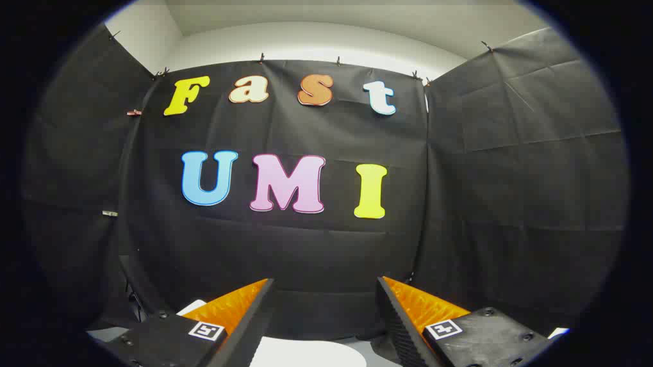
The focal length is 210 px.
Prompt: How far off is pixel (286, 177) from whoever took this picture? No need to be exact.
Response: 101 centimeters

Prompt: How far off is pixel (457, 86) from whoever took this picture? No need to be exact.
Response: 83 centimeters

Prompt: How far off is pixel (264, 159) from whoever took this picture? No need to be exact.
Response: 101 centimeters

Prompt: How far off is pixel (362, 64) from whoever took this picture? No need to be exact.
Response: 116 centimeters

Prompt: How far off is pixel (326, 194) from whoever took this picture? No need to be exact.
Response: 101 centimeters

